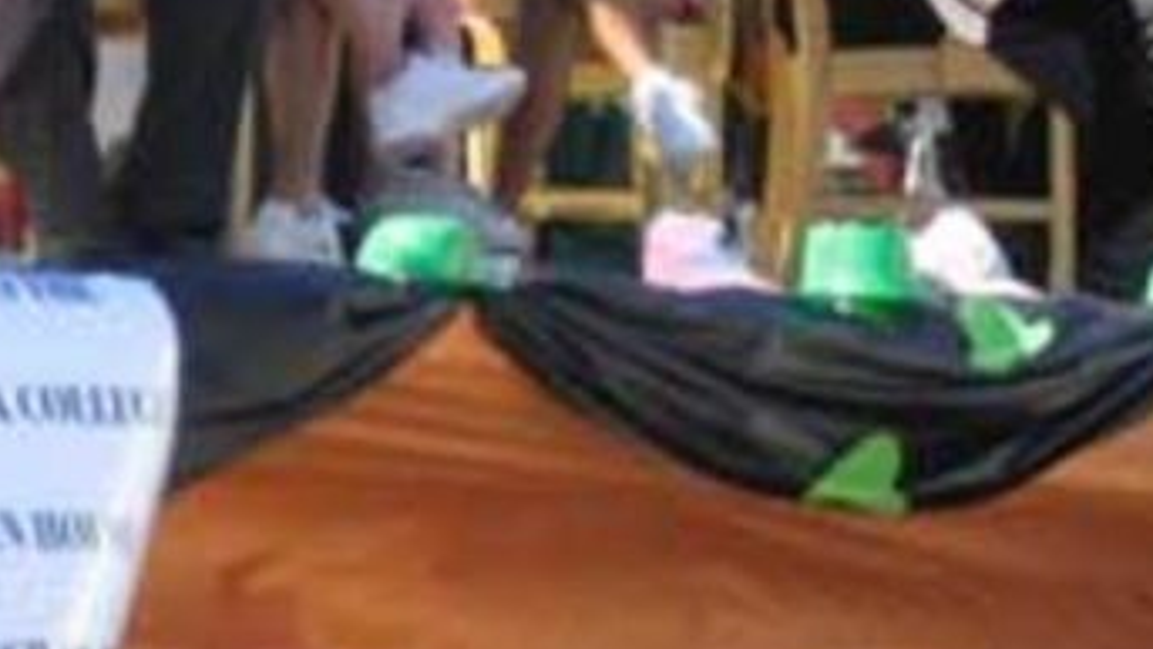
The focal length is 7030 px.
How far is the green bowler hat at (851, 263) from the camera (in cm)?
982.8
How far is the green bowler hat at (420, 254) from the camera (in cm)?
899.2
